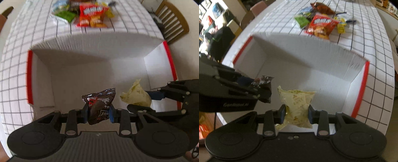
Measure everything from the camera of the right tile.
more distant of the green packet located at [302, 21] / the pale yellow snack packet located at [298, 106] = The green packet
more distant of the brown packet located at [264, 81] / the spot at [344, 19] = The spot at [344, 19]
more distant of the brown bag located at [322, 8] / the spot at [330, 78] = The brown bag located at [322, 8]
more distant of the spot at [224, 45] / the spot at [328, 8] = The spot at [224, 45]
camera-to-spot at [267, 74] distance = 278 millimeters
